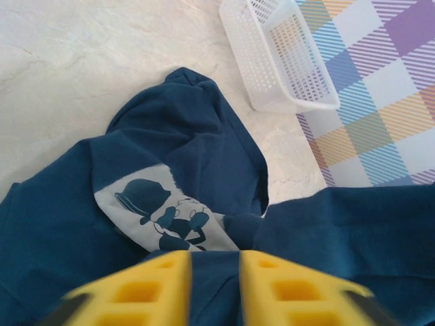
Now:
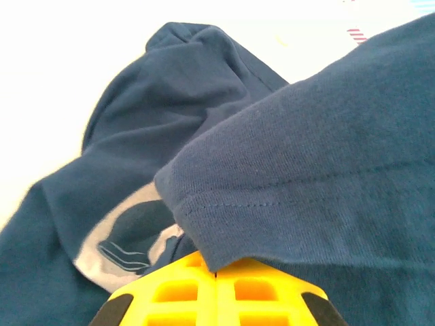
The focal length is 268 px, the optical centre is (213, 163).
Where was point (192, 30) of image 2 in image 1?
[196, 78]
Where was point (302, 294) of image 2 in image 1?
on the gripper
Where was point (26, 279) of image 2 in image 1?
[67, 196]
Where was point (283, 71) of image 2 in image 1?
[248, 126]
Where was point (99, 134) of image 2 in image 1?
[123, 123]
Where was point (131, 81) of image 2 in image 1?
[153, 97]
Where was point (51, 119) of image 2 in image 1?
[92, 103]
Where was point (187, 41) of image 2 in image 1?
[193, 85]
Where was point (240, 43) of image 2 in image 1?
[224, 98]
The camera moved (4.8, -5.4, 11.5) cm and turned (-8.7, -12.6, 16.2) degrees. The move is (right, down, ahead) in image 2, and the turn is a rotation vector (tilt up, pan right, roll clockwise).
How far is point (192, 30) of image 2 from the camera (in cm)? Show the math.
In image 1: (196, 78)
Lens distortion: small
With the camera's turn undone = (196, 78) rotated by (8.7, 12.6, -16.2) degrees = (225, 31)
Shift in x = 225 - 192 = 33 px
Pixels from centre = 225 - 213 = 12 px
Depth = (focal length · move right - pixels from centre · move ahead) / shift = (268 · 4.8 - 12 · 11.5) / 33 = (1286.4 - 138) / 33 = 1148.4 / 33 = 34.8 cm
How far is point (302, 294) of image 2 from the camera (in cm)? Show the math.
In image 1: it moves with the camera, so can't triangulate
Depth by eye ≈ 6.2 cm
